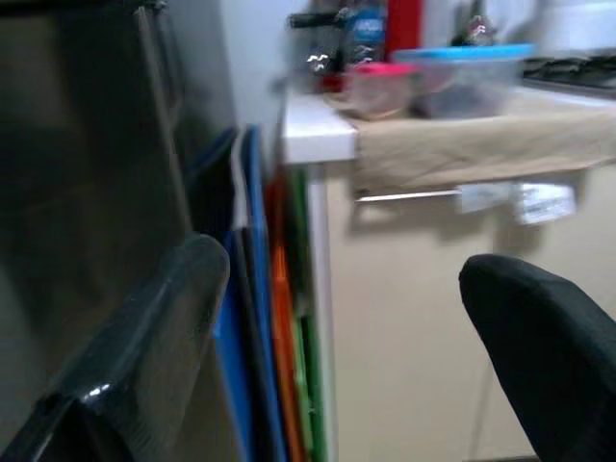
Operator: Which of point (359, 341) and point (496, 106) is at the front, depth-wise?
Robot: It's point (496, 106).
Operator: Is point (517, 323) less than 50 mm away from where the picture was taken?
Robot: No
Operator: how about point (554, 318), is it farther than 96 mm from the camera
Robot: No
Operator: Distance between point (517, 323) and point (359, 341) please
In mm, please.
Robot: The distance is about 600 mm.
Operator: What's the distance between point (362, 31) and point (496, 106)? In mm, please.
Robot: About 283 mm, straight-line.
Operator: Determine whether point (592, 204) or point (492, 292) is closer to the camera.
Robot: Point (492, 292) is nearer.
